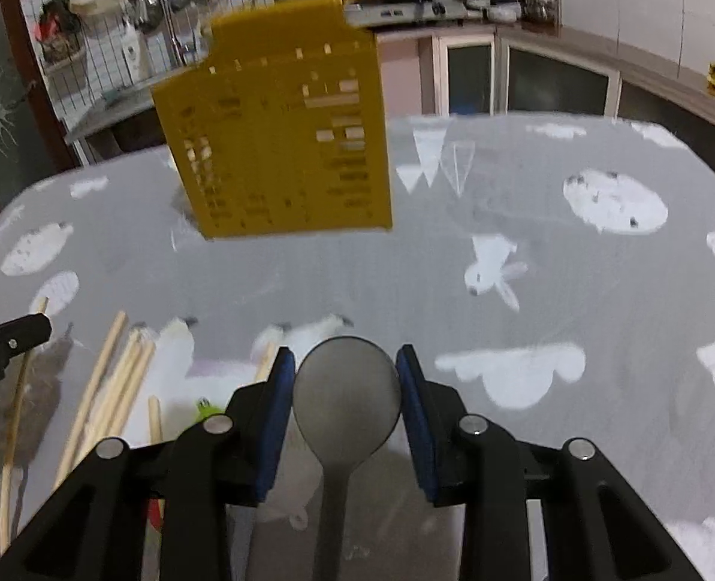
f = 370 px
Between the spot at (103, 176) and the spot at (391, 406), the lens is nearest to the spot at (391, 406).
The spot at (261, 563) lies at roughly 12 cm from the camera.
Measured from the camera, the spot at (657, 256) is 21 cm away.
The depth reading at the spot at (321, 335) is 20 cm.
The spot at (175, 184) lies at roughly 35 cm from the camera.
